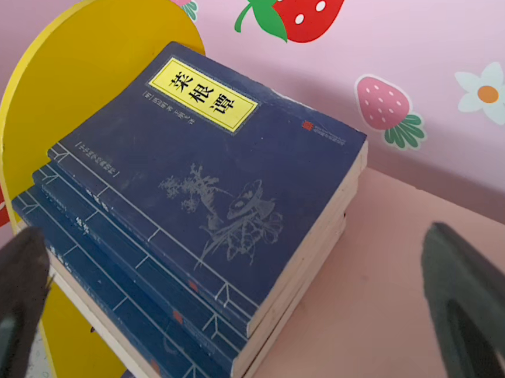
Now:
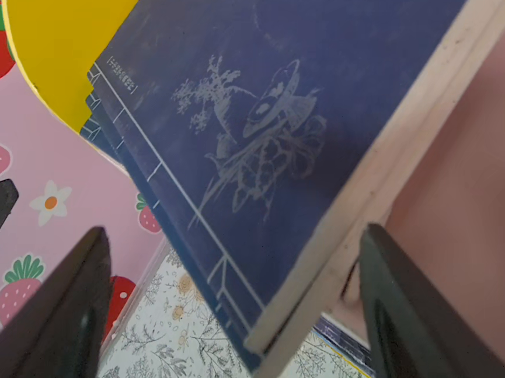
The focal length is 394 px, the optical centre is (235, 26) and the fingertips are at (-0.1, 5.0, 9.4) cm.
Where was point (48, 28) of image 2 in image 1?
[37, 105]
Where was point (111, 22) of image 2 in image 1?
[83, 119]
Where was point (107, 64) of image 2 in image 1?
[76, 147]
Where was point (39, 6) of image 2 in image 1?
[41, 85]
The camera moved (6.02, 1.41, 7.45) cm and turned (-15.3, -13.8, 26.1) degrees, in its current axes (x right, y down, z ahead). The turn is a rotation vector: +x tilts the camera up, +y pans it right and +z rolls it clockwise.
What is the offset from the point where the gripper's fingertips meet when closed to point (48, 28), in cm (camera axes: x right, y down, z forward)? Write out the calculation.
Same point in image 1: (37, 105)
Lens distortion: small
Corrected for the turn = (37, 105) rotated by (15.3, 13.8, -26.1) degrees = (173, 50)
Shift in x = 173 - 48 = 125 px
Pixels from centre = 173 - 235 = -62 px
Depth = (focal length * move right - pixels from centre * move ahead) / shift = (394 * 6.02 - (-62) * 7.45) / 125 = (2371.88 - (-461.9)) / 125 = 2833.78 / 125 = 22.7 cm
Right of the camera = (x - centre x) * depth / focal length = (48 - 235) * 22.7 / 394 = -10.8 cm
Down from the camera = (y - centre y) * depth / focal length = (28 - 26) * 22.7 / 394 = 0.1 cm
Offset = (right, down, depth) - fingertips = (-10.8, 0.1, 22.7) - (-0.1, 5.0, 9.4) = (-10.7, -4.9, 13.3) cm
Would the fingertips close on that exact spot? no
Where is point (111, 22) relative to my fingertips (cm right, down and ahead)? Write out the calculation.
Same point in image 1: (83, 119)
Lens distortion: small
Corrected for the turn = (83, 119) rotated by (15.3, 13.8, -26.1) degrees = (214, 45)
Shift in x = 214 - 111 = 103 px
Pixels from centre = 214 - 235 = -21 px
Depth = (focal length * move right - pixels from centre * move ahead) / shift = (394 * 6.02 - (-21) * 7.45) / 103 = (2371.88 - (-156.45)) / 103 = 2528.33 / 103 = 24.5 cm
Right of the camera = (x - centre x) * depth / focal length = (111 - 235) * 24.5 / 394 = -7.7 cm
Down from the camera = (y - centre y) * depth / focal length = (22 - 26) * 24.5 / 394 = -0.2 cm
Offset = (right, down, depth) - fingertips = (-7.7, -0.2, 24.5) - (-0.1, 5.0, 9.4) = (-7.6, -5.2, 15.1) cm
Would the fingertips close on that exact spot? no
